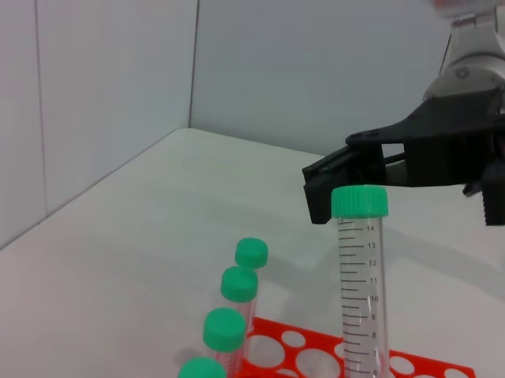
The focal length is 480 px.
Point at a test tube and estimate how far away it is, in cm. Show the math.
Pixel: (225, 324)
Edges: (203, 338), (242, 345)
Apparent size = √((242 - 203)² + (345 - 338)²) = 40 px
Real size ≈ 1.9 cm
Depth = focal length · real size / apparent size = 480 · 1.9 / 40 = 22.8 cm
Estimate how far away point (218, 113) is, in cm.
83.0
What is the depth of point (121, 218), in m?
0.535
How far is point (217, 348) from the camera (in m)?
0.232
